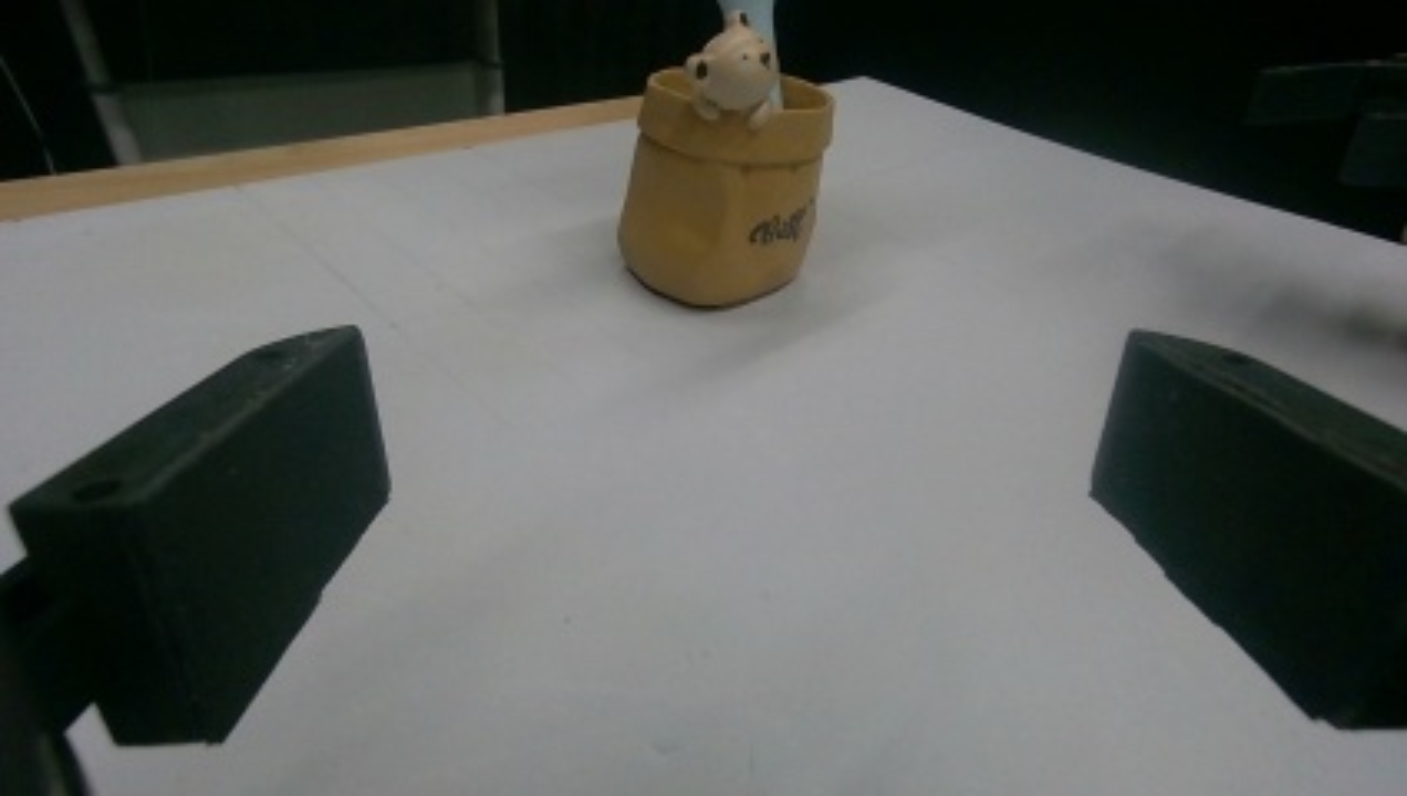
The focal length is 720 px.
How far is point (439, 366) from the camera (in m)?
0.243
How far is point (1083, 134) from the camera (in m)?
0.606
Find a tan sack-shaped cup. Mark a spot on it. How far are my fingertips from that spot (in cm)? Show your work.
Where the fingertips would meet: pixel (736, 367), depth: about 10.8 cm
Tan sack-shaped cup: pixel (725, 177), depth: about 26.2 cm
Ahead = object depth - fingertip depth = 26.2 - 10.8 = 15.4 cm
Right of the fingertips: about 0.3 cm
Down from the fingertips: about -7.6 cm
Distance = sqrt(ahead^2 + right^2 + down^2) = sqrt(15.4^2 + 0.3^2 + (-7.6)^2) = 17.2 cm
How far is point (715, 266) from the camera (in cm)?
27.9
